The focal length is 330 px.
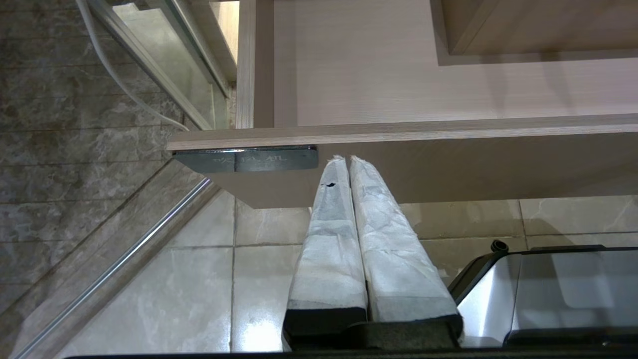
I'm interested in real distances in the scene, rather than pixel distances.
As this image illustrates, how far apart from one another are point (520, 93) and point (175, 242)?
0.633m

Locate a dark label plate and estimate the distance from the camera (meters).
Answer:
[249, 160], 0.226 meters

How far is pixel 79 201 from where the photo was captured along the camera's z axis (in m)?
0.630

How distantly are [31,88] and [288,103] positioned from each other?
0.643m

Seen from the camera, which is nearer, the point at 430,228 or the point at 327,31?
the point at 327,31

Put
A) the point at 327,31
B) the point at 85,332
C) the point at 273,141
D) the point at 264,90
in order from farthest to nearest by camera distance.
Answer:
the point at 85,332
the point at 327,31
the point at 264,90
the point at 273,141

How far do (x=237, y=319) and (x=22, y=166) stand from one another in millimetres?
535

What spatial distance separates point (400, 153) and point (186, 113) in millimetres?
351

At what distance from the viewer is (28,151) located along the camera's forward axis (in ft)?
2.159

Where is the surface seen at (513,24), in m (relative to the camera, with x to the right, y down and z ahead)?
(0.235, -0.191, 0.387)

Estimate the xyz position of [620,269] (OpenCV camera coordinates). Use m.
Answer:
(0.375, 0.108, 0.397)

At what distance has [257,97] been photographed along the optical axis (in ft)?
1.078

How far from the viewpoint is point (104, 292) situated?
0.589 meters

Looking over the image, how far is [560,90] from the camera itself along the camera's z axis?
0.434 metres

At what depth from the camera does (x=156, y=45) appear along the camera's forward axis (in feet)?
1.347

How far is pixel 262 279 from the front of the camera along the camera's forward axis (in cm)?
61.2

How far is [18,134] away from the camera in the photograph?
668mm

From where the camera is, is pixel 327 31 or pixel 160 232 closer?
pixel 327 31
